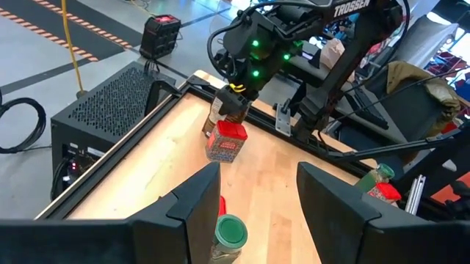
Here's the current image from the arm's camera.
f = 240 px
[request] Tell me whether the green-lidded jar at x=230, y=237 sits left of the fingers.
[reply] yes
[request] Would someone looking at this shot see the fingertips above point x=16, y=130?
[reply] no
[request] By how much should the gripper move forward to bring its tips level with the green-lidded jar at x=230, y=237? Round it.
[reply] 5 in
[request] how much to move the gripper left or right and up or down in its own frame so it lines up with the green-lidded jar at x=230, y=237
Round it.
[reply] left by 1 in / down by 6 in
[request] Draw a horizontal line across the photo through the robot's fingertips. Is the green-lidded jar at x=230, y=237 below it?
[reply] yes
